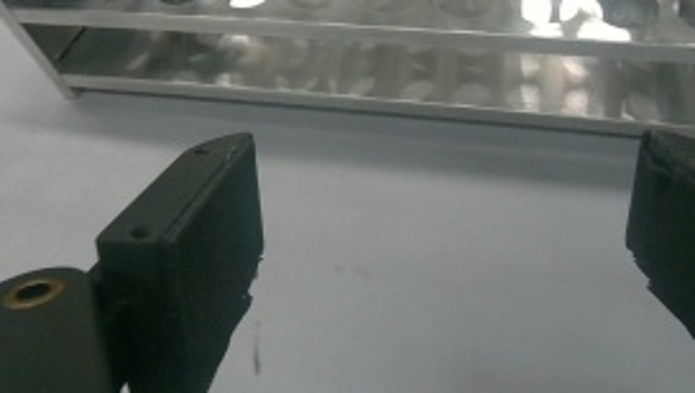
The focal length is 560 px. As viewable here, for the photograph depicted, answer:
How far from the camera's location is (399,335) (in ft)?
0.501

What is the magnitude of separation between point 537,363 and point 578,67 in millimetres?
108

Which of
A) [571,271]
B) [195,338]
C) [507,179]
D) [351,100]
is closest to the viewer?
[195,338]

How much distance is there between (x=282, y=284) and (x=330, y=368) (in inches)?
1.18

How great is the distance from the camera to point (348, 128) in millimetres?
199

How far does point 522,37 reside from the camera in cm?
15.4

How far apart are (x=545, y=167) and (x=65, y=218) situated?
160 millimetres

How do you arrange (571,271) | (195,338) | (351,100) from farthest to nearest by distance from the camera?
(351,100) → (571,271) → (195,338)

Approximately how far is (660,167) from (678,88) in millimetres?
118

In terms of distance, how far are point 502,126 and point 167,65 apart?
129 mm

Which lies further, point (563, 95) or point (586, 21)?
point (563, 95)

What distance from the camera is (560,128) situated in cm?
18.4

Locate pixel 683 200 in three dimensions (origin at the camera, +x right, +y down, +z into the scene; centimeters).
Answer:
(5.2, 0.1, 8.1)

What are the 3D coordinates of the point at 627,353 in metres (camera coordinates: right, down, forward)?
(0.073, 0.041, 0.139)

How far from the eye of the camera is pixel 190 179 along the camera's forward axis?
86 mm

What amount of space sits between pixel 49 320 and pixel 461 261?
0.383 feet

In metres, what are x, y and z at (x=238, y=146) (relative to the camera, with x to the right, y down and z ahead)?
(-0.018, -0.008, 0.095)

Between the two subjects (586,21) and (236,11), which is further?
(236,11)

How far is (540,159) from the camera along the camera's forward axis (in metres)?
0.178

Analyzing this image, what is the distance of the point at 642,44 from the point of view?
5.65 inches

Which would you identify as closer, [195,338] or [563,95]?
[195,338]

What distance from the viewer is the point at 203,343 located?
3.14 inches

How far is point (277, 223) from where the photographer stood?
0.594 ft
